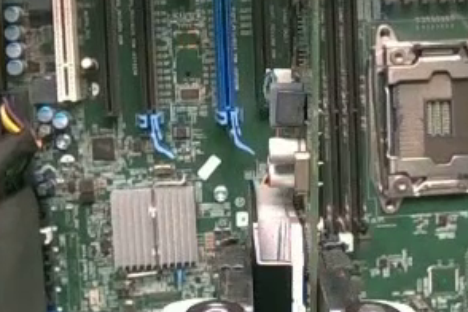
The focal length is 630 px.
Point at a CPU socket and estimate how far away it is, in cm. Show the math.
Position in the image: (435, 142)
Endpoints: (431, 42), (441, 194)
Size in pixels = √((441 − 431)² + (194 − 42)²) = 152 px
Actual size ≈ 8.4 cm
Depth = focal length × actual size ÷ size in pixels = 630 × 8.4 ÷ 152 = 34.8 cm
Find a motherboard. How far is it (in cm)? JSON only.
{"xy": [159, 70], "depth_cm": 33.2}
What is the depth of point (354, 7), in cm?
33.3
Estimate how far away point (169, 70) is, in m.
0.333
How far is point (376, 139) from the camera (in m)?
0.336
